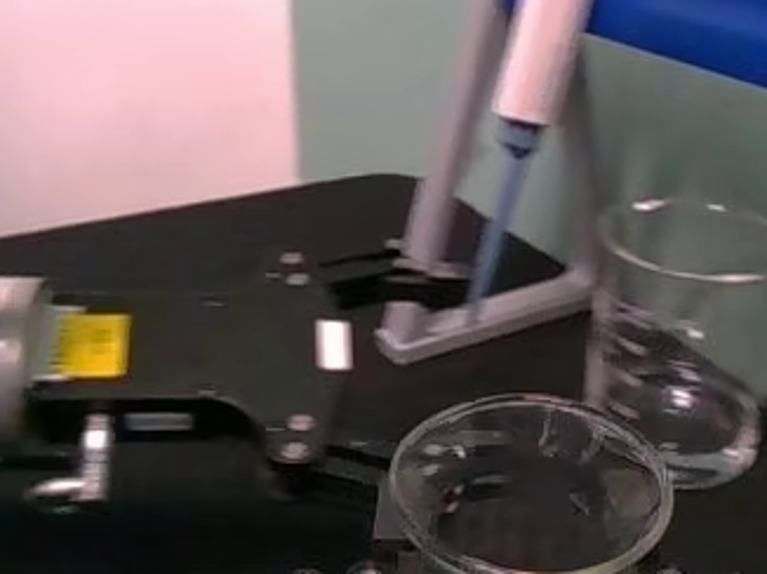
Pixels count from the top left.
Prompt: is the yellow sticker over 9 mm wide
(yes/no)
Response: Yes.

